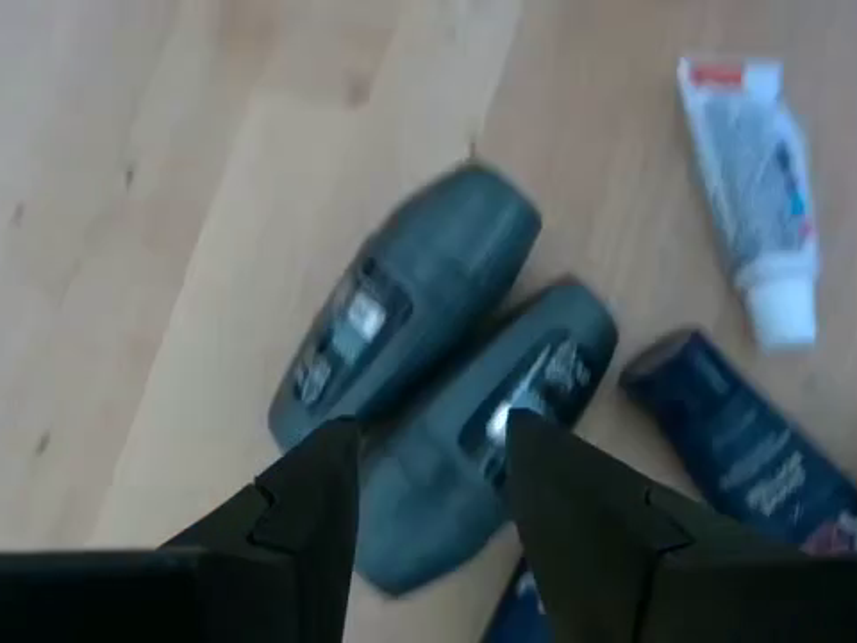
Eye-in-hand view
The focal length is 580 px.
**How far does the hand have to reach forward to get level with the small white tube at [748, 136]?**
98 mm

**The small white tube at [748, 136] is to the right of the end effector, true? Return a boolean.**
True

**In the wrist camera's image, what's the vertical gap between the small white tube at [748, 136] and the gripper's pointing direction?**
Up by 50 mm

